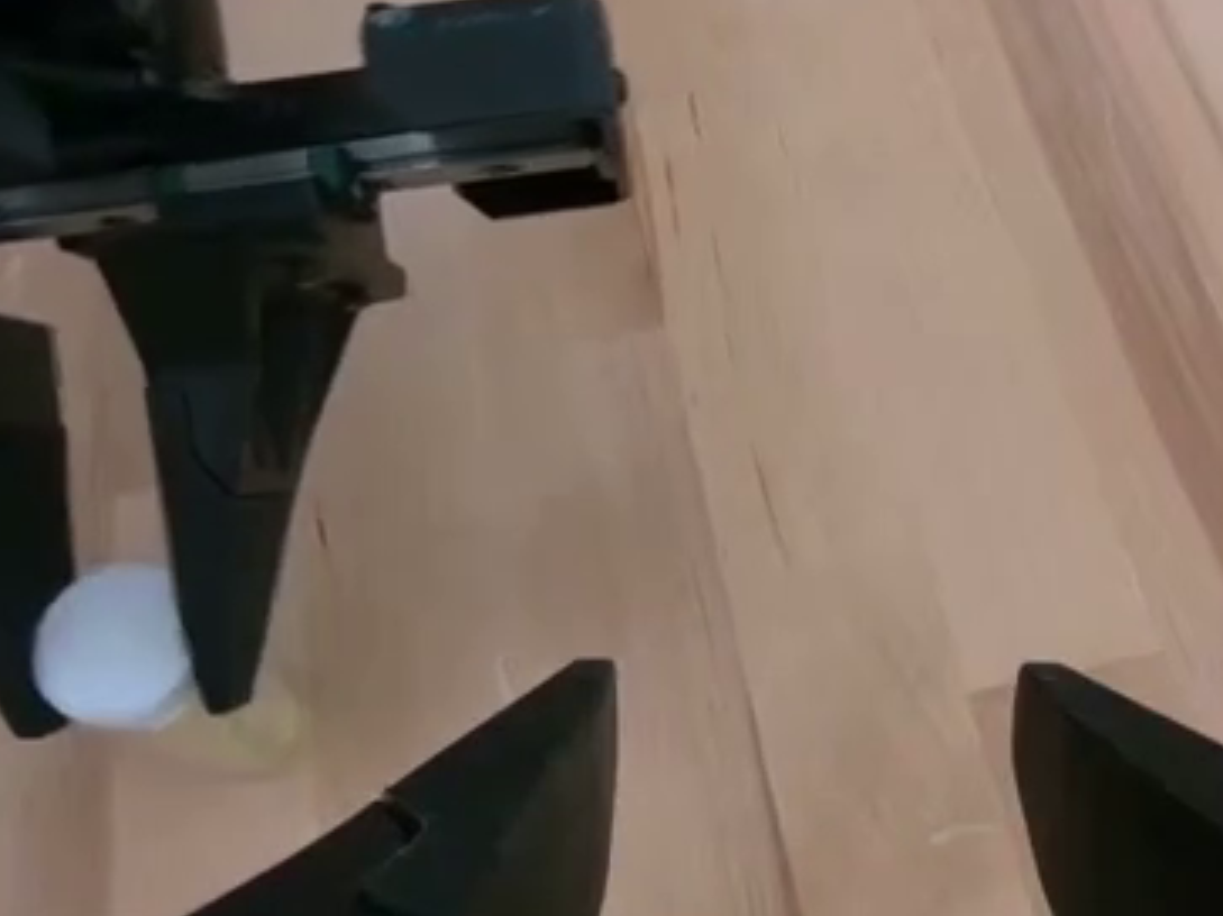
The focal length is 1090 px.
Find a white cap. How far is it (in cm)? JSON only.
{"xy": [109, 648], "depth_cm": 17.5}
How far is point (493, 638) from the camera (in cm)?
23.9
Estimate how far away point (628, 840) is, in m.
0.224
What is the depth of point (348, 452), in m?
0.255
